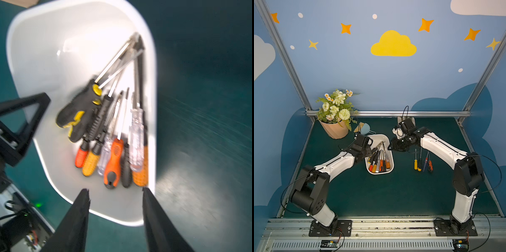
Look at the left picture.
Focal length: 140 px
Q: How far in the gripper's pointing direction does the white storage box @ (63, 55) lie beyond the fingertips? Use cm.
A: 14.5 centimetres ahead.
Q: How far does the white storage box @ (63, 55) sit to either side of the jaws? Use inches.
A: Best guess: 2.8 inches left.
